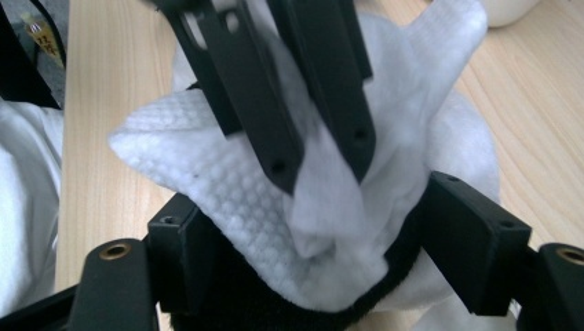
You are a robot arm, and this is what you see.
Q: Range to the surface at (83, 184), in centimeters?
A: Roughly 22.7 cm
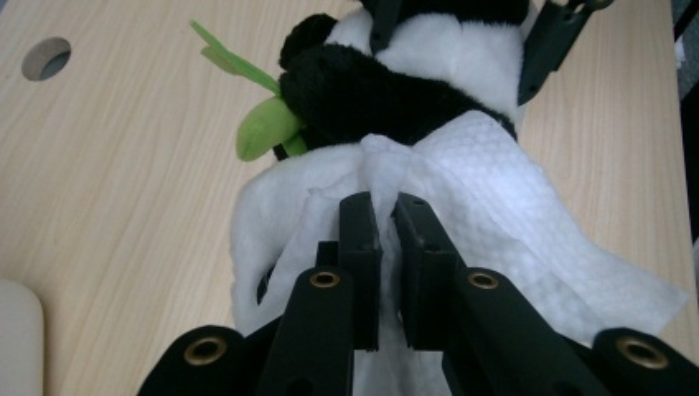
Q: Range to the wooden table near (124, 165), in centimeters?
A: Roughly 27.8 cm
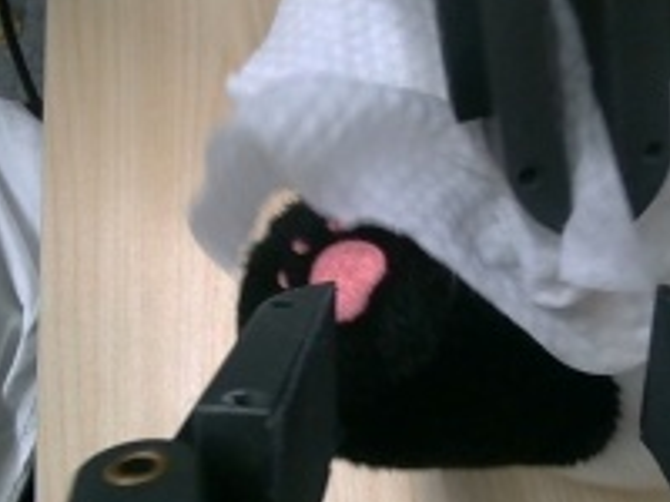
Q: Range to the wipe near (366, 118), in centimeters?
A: Roughly 10.2 cm
